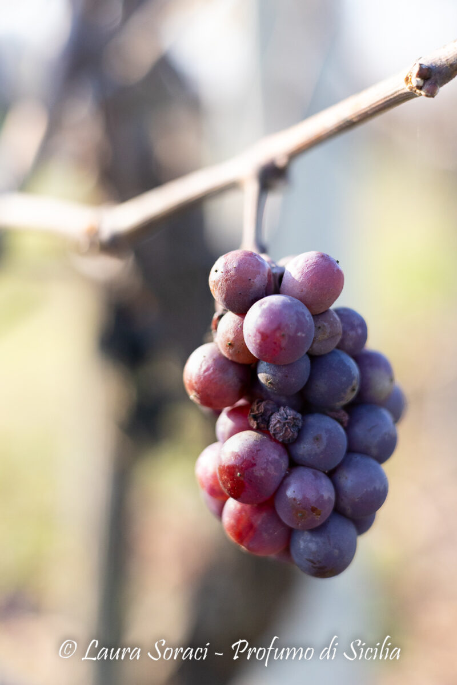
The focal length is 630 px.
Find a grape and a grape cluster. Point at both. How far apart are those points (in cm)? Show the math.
Grape: pixel (251, 466), depth ≈ 12.6 cm
Grape cluster: pixel (293, 411), depth ≈ 13.1 cm
Difference in the image plane ≈ 1.4 cm
Depth difference = 13.1 - 12.6 = 0.5 cm
Distance = √(difference in the image plane² + depth difference²) = √(1.4² + 0.5²) = 1.5 cm
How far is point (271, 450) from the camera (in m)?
0.128
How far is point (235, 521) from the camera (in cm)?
13.6
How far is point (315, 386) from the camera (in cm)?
13.1
